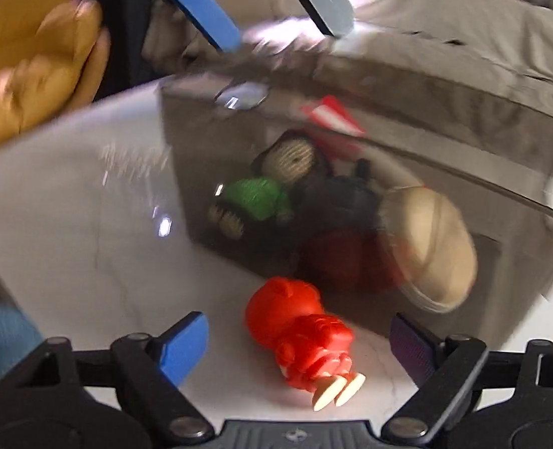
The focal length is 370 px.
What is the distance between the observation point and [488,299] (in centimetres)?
20.2

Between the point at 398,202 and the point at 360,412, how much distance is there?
14.5cm

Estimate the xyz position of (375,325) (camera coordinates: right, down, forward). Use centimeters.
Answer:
(7.6, 7.8, 27.4)

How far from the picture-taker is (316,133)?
0.729ft

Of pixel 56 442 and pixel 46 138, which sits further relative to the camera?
pixel 46 138

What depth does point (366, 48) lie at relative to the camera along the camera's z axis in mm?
1028

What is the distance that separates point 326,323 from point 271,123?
5.21 inches

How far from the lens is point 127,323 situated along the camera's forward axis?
0.288 metres

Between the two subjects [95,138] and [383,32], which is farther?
[383,32]

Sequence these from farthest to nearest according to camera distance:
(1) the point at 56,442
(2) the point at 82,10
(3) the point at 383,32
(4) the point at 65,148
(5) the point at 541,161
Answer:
(3) the point at 383,32 → (2) the point at 82,10 → (4) the point at 65,148 → (5) the point at 541,161 → (1) the point at 56,442

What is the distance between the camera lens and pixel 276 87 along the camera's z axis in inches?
14.68

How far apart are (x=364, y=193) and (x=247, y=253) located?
0.133m

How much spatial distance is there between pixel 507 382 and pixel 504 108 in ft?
1.063

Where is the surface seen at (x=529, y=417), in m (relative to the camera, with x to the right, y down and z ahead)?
(0.048, 0.037, 0.052)

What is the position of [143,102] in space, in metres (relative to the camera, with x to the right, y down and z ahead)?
(-0.283, -0.258, 0.723)

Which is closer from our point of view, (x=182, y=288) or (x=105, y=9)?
(x=182, y=288)

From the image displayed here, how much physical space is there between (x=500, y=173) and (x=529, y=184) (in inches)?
1.31

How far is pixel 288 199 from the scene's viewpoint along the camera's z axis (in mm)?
263

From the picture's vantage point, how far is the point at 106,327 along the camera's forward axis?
0.926ft

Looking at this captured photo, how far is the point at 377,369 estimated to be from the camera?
0.258 meters

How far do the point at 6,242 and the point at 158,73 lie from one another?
1.332 m

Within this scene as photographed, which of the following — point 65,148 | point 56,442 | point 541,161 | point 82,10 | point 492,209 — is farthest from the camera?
point 82,10

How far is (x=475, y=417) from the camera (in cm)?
5.5
